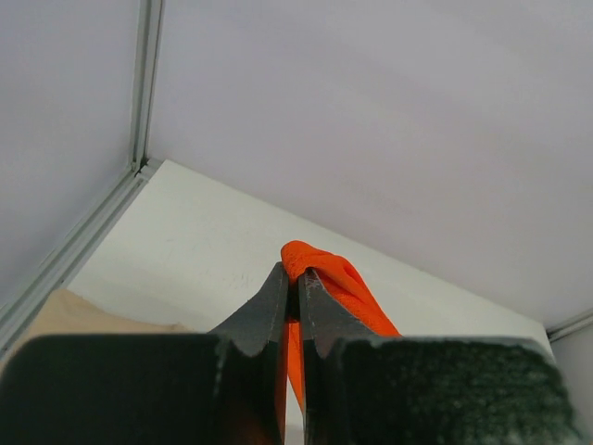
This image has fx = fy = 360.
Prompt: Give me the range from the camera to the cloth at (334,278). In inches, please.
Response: 6.1 inches.

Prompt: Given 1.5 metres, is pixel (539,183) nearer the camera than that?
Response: Yep.

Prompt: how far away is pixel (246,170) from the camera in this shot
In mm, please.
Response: 824 millimetres.

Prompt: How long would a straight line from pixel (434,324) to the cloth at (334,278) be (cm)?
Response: 77.4 centimetres.

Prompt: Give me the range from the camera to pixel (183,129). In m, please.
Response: 0.778 metres.

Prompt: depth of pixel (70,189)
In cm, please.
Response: 62.1 centimetres.

